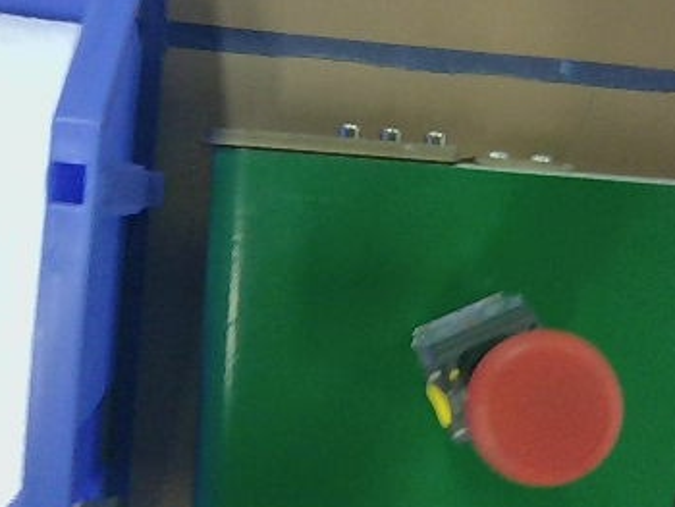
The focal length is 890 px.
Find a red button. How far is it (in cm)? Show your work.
Position in the image: (542, 409)
Edge pixels: (467, 407), (621, 407)
Apparent size = 621 - 467 = 154 px
Actual size ≈ 4.2 cm
Distance = focal length * actual size / apparent size = 890 * 4.2 / 154 = 24.3 cm
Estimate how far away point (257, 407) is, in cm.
28.5
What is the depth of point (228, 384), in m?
0.285
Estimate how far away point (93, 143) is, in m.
0.217
